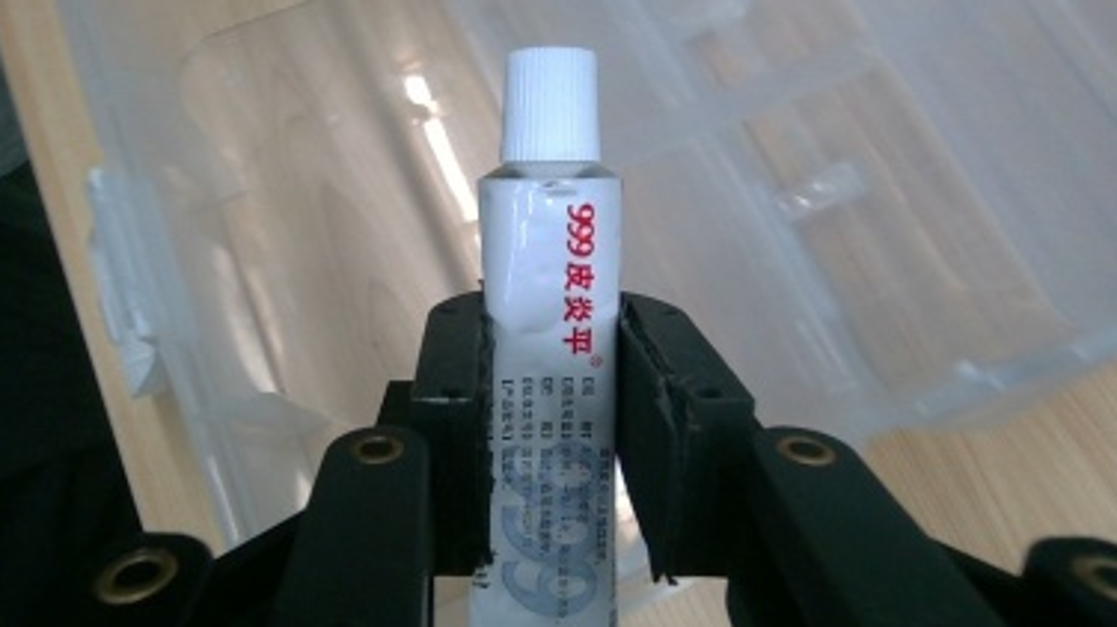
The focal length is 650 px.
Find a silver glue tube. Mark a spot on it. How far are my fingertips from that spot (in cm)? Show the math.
Where the fingertips would meet: pixel (545, 355), depth ≈ 11.2 cm
Silver glue tube: pixel (542, 595), depth ≈ 9.4 cm
Ahead = object depth − fingertip depth = 9.4 − 11.2 = -1.8 cm
Right of the fingertips ≈ -0.2 cm
Down from the fingertips ≈ 3.4 cm
Total distance = √(ahead² + right² + down²) = √((-1.8)² + (-0.2)² + 3.4²) = 3.9 cm
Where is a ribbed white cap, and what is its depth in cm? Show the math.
Position in the image: (551, 72)
Opposite edges: (551, 49), (551, 158)
Size in pixels = 158 − 49 = 109 px
Actual size ≈ 1.7 cm
Depth = focal length × actual size / size in pixels = 650 × 1.7 / 109 = 10.1 cm
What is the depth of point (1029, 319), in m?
0.309
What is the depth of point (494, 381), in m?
0.096
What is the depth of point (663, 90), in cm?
33.2
